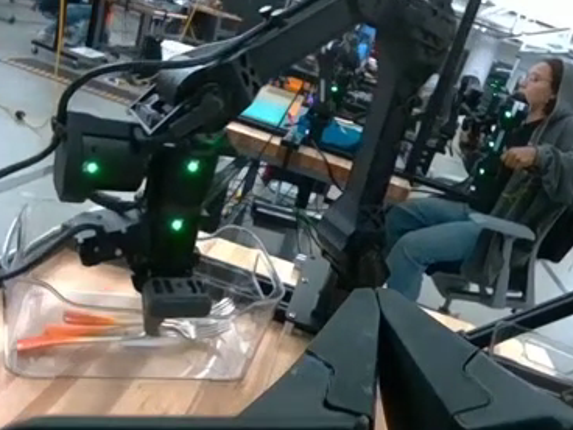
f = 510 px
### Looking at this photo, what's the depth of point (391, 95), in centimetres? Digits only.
55.1

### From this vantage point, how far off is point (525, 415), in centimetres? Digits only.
5.4

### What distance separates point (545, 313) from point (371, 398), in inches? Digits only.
24.6

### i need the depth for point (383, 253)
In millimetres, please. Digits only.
627

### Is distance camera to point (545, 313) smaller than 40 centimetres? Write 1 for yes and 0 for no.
0

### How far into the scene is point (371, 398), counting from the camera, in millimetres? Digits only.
61

